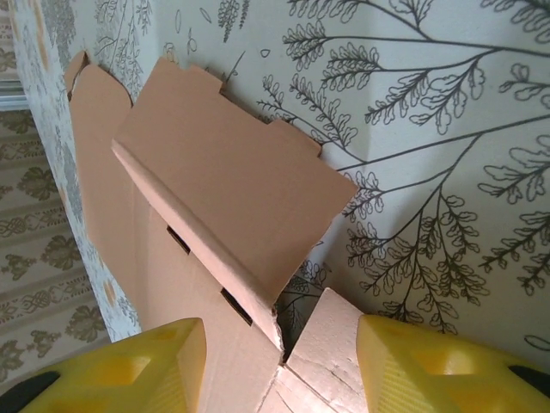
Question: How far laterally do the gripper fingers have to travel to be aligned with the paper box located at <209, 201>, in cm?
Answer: 2.3 centimetres left

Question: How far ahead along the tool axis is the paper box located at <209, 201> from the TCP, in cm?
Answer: approx. 3.1 centimetres

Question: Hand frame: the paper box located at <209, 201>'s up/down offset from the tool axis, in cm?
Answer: 2.7 centimetres up

